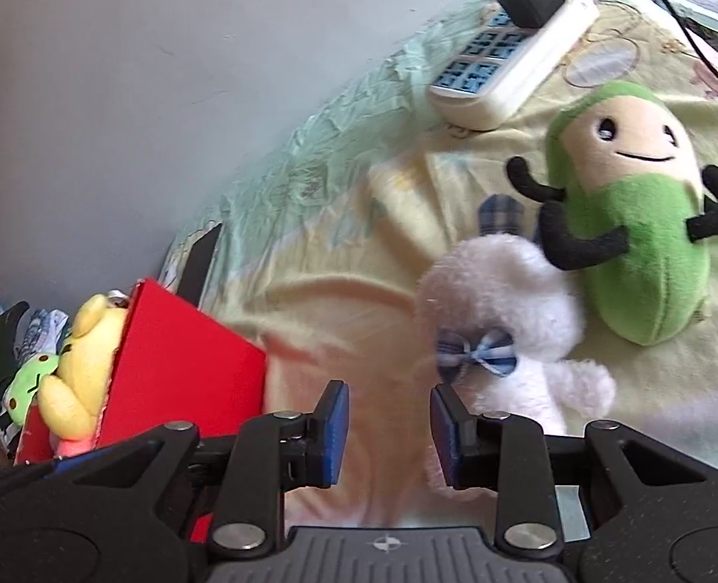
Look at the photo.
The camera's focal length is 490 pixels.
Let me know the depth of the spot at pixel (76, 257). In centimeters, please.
90.0 cm
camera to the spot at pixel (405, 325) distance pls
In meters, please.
0.324 m
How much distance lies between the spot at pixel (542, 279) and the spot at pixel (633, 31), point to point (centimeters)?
26.4 cm
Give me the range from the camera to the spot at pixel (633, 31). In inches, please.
12.0 in
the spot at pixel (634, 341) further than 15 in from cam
No
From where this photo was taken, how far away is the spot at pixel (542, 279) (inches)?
7.7 in
